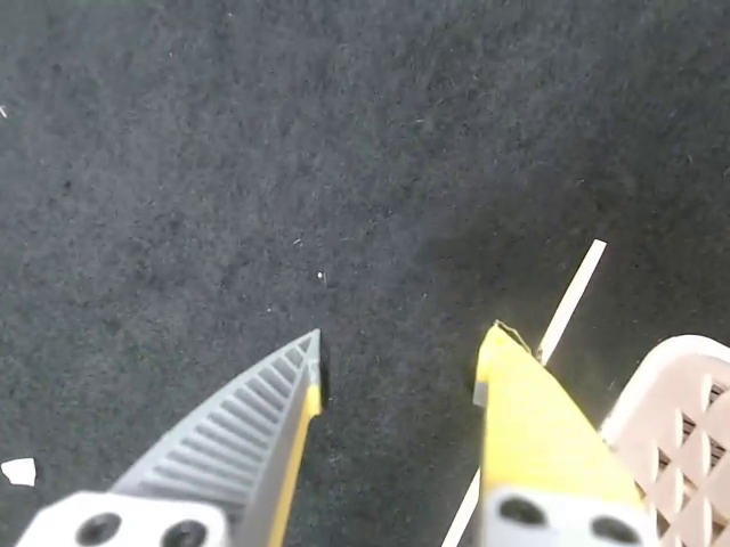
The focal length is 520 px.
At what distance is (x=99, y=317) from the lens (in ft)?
0.68

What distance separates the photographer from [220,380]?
21.3 cm

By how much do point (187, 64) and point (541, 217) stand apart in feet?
0.46

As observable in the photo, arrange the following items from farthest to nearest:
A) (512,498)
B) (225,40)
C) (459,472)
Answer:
(459,472) > (225,40) > (512,498)

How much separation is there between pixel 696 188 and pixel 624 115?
0.131 feet

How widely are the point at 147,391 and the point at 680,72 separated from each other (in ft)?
0.77

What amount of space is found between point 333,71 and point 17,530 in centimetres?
24.3

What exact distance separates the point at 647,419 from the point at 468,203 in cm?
10.8

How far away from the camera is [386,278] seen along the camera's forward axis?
7.89 inches

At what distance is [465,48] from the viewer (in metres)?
0.18

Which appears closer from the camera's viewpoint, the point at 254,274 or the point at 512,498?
the point at 512,498

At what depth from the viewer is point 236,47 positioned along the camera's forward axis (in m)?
0.18

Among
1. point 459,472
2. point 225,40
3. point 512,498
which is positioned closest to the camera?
point 512,498

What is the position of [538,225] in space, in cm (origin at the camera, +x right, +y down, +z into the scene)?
(7.0, -1.6, 19.5)

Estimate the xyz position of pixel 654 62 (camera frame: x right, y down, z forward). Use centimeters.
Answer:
(10.6, -7.2, 18.2)

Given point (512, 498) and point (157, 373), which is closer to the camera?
point (512, 498)

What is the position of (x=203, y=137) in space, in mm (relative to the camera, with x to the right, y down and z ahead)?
(-54, -47, 188)

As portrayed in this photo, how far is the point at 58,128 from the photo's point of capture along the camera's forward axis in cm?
18.9

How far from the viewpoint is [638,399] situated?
208 mm

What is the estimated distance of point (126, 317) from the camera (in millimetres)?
206

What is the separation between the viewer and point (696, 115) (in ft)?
0.61

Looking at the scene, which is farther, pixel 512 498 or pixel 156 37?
pixel 156 37

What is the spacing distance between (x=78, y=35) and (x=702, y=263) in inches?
9.60
